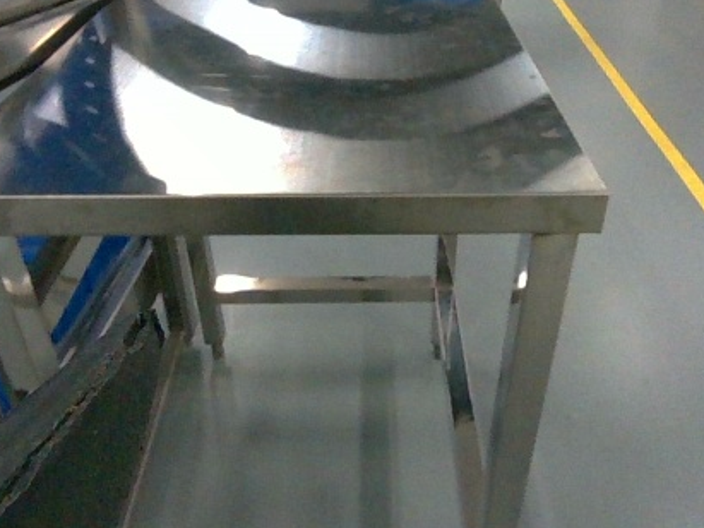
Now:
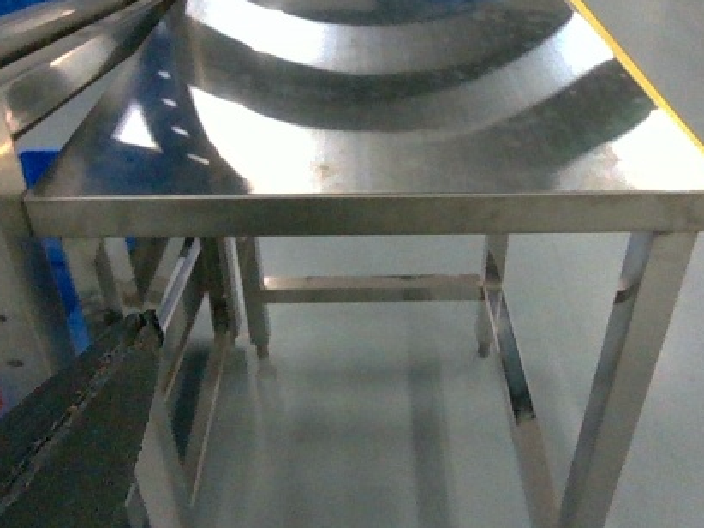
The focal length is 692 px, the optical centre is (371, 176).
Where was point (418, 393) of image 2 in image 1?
[370, 394]
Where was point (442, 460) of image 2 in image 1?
[389, 461]
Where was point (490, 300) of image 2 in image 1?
[441, 302]
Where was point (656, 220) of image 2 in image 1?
[535, 221]
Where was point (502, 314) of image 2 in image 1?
[453, 316]
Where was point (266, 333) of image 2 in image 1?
[221, 334]
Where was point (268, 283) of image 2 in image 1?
[220, 284]
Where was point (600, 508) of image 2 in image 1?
[514, 509]
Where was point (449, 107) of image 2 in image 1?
[352, 108]
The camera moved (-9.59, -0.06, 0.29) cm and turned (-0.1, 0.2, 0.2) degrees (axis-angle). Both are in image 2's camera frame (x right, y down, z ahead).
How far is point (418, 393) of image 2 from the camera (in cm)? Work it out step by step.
Match in image 1: (370, 394)
Lens distortion: small
With the camera's turn undone = (370, 394) rotated by (0.1, -0.2, -0.2) degrees = (368, 393)
Shift in x = 368 - 418 = -50 px
Pixels from centre = 368 - 371 = -3 px
Depth = (focal length · move right - pixels from centre · move ahead) / shift = (692 · (-9.59) - (-3) · 0.29) / (-50) = (-6636.28 - (-0.87)) / (-50) = -6635.41 / (-50) = 132.7 cm
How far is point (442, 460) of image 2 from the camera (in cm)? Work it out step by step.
Match in image 1: (389, 461)
Lens distortion: small
With the camera's turn undone = (389, 461) rotated by (0.1, -0.2, -0.2) degrees = (388, 460)
Shift in x = 388 - 442 = -54 px
Pixels from centre = 388 - 371 = 17 px
Depth = (focal length · move right - pixels from centre · move ahead) / shift = (692 · (-9.59) - 17 · 0.29) / (-54) = (-6636.28 - 4.93) / (-54) = -6641.21 / (-54) = 123.0 cm
